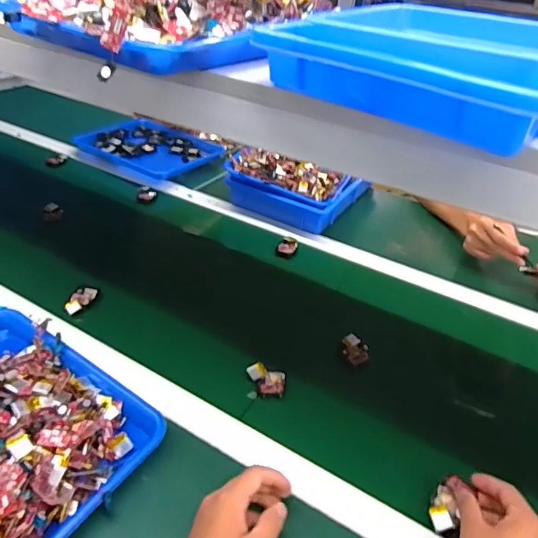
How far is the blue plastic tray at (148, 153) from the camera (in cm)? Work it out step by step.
Opposite edges: (71, 141), (224, 153)
True span: about 40.2 cm
Span in pixels = sqrt((224 - 71)^2 + (153 - 141)^2) = 153 px
Focal length: about 470 px
Distance from the camera = focal length * true span / span in pixels = 470 * 40.2 / 153 = 123.5 cm
